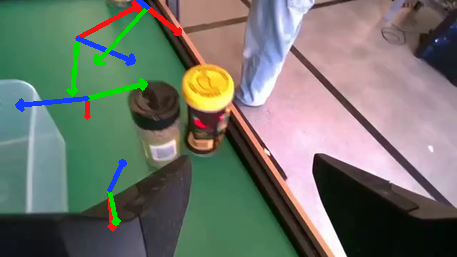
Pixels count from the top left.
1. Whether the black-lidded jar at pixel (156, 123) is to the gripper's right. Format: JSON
{"answer": false}
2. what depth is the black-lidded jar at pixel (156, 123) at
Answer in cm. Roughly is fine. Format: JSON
{"answer_cm": 21}
